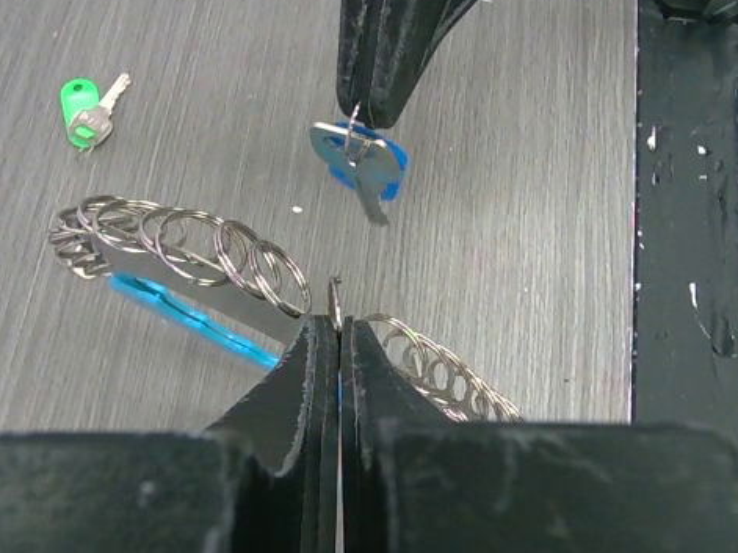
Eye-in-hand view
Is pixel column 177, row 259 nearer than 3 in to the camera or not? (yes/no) No
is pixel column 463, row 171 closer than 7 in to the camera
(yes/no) No
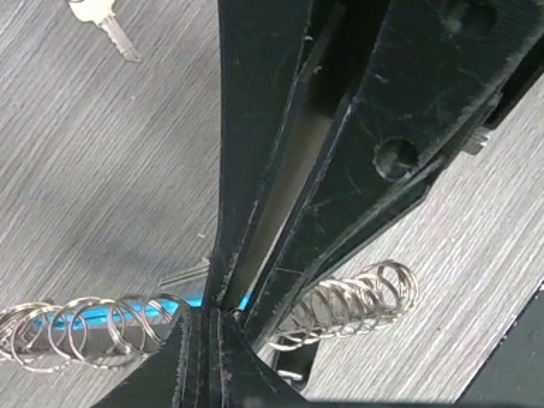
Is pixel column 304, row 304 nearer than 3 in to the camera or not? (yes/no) No
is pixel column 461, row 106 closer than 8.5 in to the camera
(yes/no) Yes
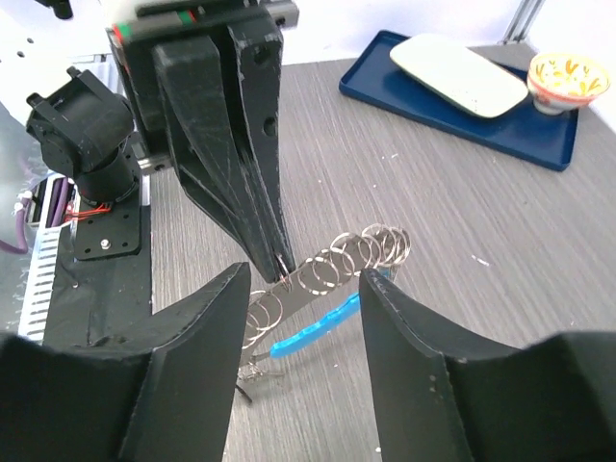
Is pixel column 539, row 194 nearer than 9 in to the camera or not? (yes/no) No
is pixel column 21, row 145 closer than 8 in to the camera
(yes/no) No
